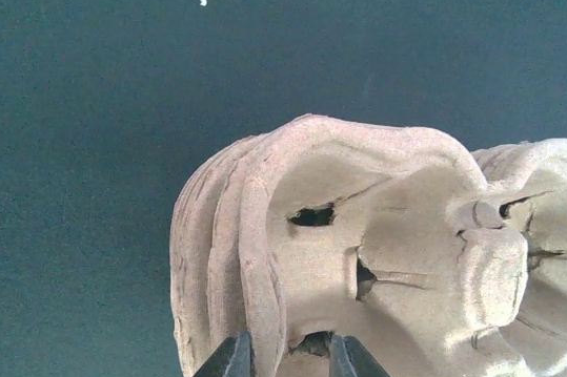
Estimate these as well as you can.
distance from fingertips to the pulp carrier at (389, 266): 7.4 cm
